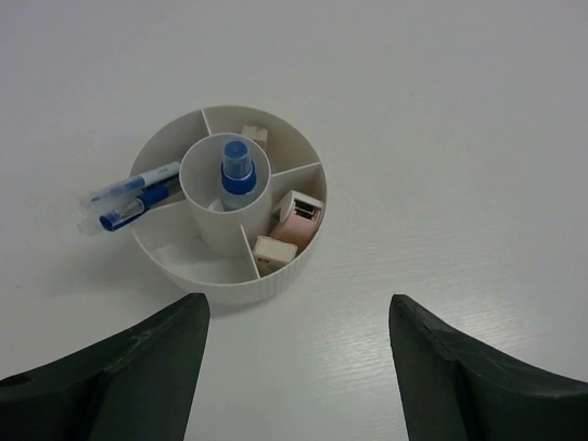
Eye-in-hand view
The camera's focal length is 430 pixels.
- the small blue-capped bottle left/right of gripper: left
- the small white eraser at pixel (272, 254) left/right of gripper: left
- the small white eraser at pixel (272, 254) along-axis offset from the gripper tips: 115mm
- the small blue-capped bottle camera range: 271mm
